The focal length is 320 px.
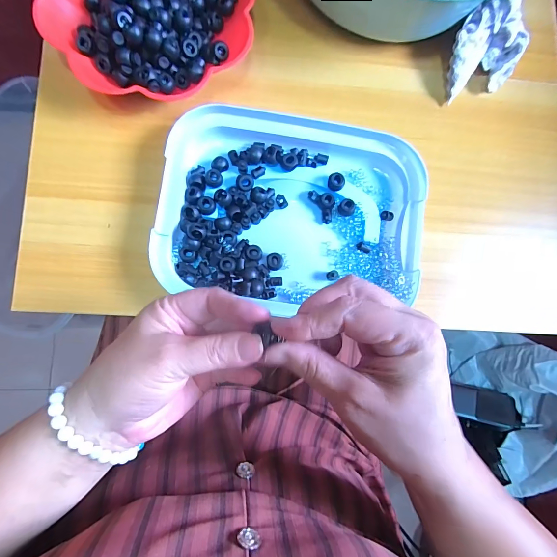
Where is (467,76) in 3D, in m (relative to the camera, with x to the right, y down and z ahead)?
(0.224, -0.236, 0.397)

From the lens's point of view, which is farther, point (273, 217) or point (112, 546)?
point (273, 217)

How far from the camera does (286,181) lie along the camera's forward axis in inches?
13.79

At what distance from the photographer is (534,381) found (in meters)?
0.483

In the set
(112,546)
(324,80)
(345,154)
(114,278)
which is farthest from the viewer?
(324,80)

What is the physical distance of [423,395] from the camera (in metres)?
0.157

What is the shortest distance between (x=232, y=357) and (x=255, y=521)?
116mm

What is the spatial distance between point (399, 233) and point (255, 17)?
1.027 ft

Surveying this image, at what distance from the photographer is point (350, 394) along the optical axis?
164mm

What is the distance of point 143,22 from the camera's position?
0.331 m

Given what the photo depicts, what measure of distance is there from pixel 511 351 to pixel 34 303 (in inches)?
27.20

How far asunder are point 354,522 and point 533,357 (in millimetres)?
443

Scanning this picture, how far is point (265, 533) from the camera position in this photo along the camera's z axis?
0.192m

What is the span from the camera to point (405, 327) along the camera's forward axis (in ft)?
0.534

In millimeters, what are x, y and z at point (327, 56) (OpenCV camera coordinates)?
(59, -267, 407)

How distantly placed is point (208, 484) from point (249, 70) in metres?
0.429

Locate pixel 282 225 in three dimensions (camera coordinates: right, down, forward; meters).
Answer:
(0.004, -0.056, 0.346)

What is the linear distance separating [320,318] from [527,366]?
1.684ft

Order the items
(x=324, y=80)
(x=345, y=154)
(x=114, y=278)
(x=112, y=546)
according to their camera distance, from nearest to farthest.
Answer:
(x=112, y=546), (x=114, y=278), (x=345, y=154), (x=324, y=80)

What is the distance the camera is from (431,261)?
522 mm

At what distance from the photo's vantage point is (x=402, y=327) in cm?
16.3

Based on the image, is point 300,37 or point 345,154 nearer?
point 345,154

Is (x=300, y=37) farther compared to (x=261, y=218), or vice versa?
(x=300, y=37)
